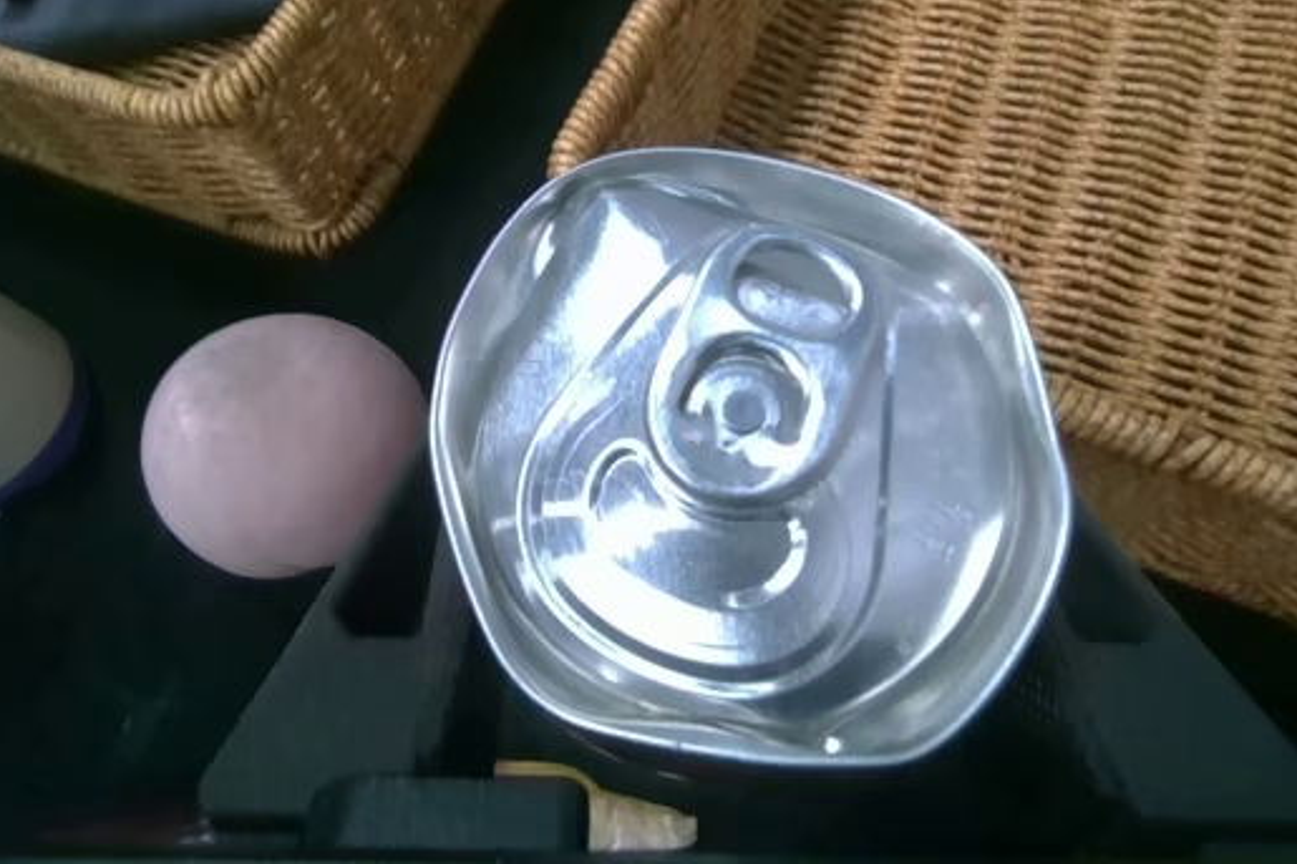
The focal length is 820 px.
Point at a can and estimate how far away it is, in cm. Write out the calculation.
Location: (754, 494)
Edges: (434, 404), (1069, 516)
Apparent span = √((1069 − 434)² + (516 − 404)²) = 645 px
True span ≈ 7.1 cm
Distance from the camera = focal length × true span / apparent span = 820 × 7.1 / 645 = 9.0 cm
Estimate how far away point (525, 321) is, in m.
0.097
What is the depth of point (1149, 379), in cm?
20.8
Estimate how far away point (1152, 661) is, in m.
0.087
